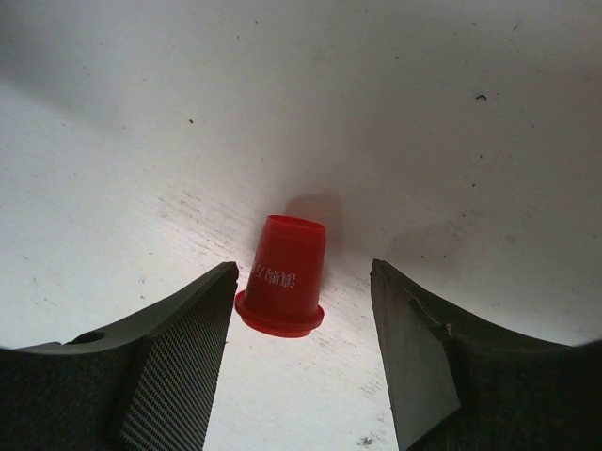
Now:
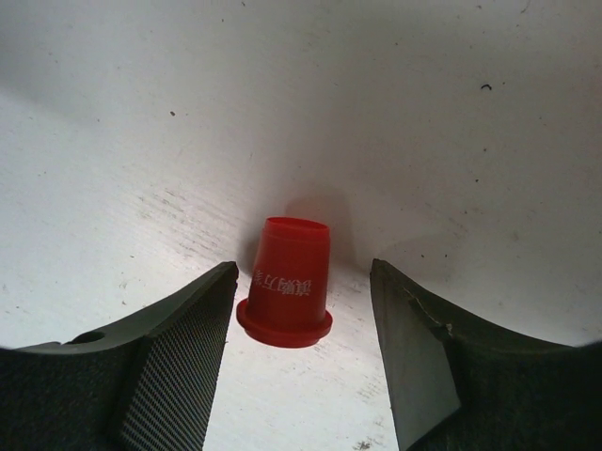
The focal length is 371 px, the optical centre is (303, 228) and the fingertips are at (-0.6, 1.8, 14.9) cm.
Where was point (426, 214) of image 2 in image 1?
[425, 216]
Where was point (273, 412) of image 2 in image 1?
[280, 406]
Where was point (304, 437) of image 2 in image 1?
[309, 431]
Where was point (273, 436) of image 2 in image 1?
[280, 430]
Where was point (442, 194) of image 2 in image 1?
[440, 197]
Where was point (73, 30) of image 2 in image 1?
[104, 46]
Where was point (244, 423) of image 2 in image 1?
[253, 416]
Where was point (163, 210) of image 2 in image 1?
[180, 211]
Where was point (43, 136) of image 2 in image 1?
[74, 142]
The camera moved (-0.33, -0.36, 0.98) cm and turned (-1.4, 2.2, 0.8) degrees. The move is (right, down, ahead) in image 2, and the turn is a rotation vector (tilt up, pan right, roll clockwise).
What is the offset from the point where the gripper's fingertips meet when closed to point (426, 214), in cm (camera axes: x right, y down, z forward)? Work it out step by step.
Same point in image 1: (425, 216)
Lens distortion: small
Without the rotation = (425, 216) rotated by (1.4, -2.2, -0.8) degrees = (409, 206)
Shift in x = 409 − 426 = -17 px
Pixels from centre = 409 − 303 = 106 px
Depth = (focal length × move right − pixels from centre × move ahead) ÷ shift = (371 × (-0.33) − 106 × 0.98) ÷ (-17) = (-122.43 − 103.88) ÷ (-17) = -226.31 ÷ (-17) = 13.3 cm
Right of the camera = (x − centre x) × depth ÷ focal length = (426 − 303) × 13.3 ÷ 371 = 4.4 cm
Down from the camera = (y − centre y) × depth ÷ focal length = (214 − 228) × 13.3 ÷ 371 = -0.5 cm
Offset = (right, down, depth) − fingertips = (4.4, -0.5, 13.3) − (-0.6, 1.8, 14.9) = (5.0, -2.3, -1.6) cm
Would closing now pinch that exact spot? no
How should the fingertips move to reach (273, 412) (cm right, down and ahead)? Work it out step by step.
Same point in image 1: (280, 406)
Lens distortion: small
Without the rotation = (280, 406) rotated by (1.4, -2.2, -0.8) degrees = (268, 396)
Shift in y = 396 − 412 = -16 px
Pixels from centre = 396 − 228 = 168 px
Depth = (focal length × move down − pixels from centre × move ahead) ÷ shift = (371 × (-0.36) − 168 × 0.98) ÷ (-16) = (-133.56 − 164.64) ÷ (-16) = -298.2 ÷ (-16) = 18.6 cm
Right of the camera ≈ -1.6 cm
Down from the camera ≈ 9.3 cm
Offset = (right, down, depth) − fingertips = (-1.6, 9.3, 18.6) − (-0.6, 1.8, 14.9) = (-1.0, 7.5, 3.7) cm
Would closing now pinch that exact spot? no
